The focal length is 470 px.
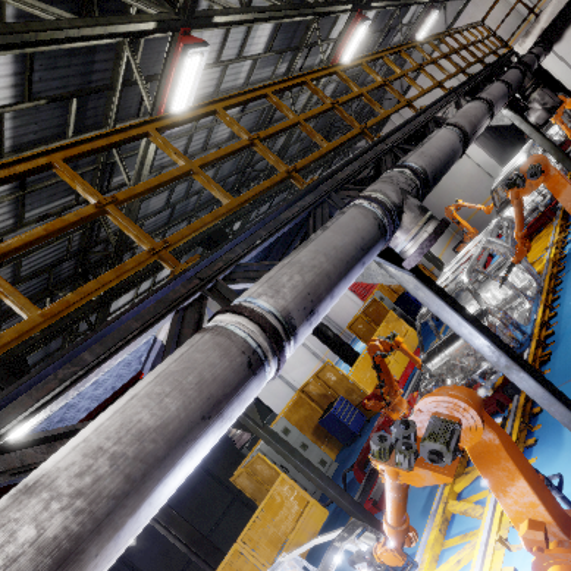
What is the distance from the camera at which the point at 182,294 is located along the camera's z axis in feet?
10.8

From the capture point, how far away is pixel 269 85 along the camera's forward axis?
595cm

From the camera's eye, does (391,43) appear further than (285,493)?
Yes

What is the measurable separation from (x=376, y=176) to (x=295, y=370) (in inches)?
1142

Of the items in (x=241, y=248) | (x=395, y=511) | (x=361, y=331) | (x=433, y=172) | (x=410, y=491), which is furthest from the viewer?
(x=361, y=331)

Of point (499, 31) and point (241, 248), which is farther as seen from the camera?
point (499, 31)

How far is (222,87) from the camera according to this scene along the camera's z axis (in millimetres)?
13242

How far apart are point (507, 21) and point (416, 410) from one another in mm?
28284

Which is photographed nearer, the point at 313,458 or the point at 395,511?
the point at 395,511

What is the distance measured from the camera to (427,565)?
17.8ft

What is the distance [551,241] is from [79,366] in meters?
11.5

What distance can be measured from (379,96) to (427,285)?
2720 centimetres

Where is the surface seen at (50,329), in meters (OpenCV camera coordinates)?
(-5.84, 1.18, 11.96)

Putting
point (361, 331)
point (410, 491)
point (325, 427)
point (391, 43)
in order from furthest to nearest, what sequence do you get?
point (391, 43) > point (361, 331) > point (325, 427) > point (410, 491)

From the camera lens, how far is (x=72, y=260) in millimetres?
12812

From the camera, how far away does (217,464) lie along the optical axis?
17190mm

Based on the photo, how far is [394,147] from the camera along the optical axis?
21.1 feet

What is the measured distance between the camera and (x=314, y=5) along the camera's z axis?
471 inches

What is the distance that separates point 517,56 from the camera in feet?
49.3

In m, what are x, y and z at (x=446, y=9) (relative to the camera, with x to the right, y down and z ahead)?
(8.53, -14.21, 26.21)

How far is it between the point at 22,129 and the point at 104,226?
3.40 m

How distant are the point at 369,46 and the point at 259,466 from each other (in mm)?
18010

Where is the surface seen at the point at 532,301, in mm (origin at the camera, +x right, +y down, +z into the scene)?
(4315, 315, 8037)
